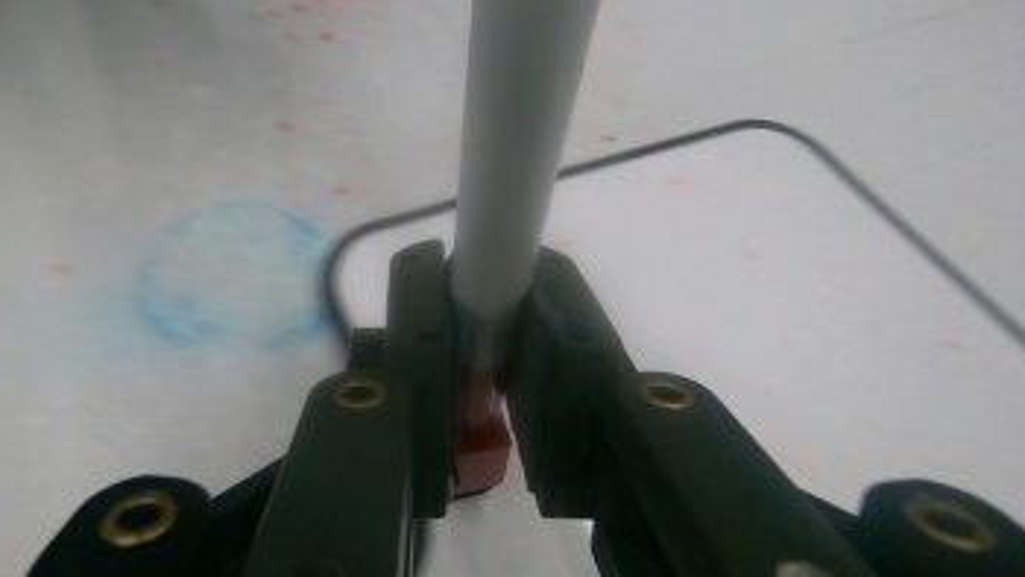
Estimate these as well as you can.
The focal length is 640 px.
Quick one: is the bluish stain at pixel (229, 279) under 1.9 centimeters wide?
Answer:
No.
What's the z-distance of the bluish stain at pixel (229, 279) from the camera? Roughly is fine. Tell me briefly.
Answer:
The range from the camera to the bluish stain at pixel (229, 279) is 0.15 meters.
